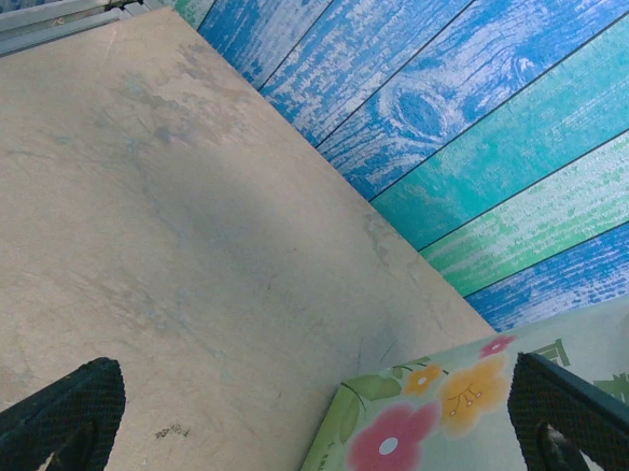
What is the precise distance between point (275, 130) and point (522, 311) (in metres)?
0.399

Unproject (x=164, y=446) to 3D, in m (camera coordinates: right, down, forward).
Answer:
(-0.090, 0.127, 0.251)

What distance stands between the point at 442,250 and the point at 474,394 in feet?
1.133

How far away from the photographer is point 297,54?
0.456 metres

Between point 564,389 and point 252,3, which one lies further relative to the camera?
point 252,3

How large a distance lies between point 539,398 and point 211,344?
25.2cm

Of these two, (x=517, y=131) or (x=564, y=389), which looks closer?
(x=564, y=389)

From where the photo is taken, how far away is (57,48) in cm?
33.2

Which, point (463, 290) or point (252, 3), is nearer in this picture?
point (252, 3)

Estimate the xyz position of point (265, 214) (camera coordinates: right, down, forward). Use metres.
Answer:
(-0.046, -0.020, 0.395)

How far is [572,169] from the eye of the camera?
0.434 meters

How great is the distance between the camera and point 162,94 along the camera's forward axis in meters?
0.381

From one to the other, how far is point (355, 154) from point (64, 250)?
0.334m

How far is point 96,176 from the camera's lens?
0.303m

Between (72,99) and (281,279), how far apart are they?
21.8cm

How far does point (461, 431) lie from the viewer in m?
0.200

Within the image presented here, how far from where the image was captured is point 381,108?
0.463 m

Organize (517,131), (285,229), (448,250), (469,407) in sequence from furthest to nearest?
(448,250), (517,131), (285,229), (469,407)

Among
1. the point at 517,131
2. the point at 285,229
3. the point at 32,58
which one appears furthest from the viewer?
the point at 517,131

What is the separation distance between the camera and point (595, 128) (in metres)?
0.406

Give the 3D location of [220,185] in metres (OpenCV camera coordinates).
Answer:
(-0.084, -0.045, 0.375)

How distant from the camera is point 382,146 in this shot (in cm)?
48.8

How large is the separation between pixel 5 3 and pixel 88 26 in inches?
2.53
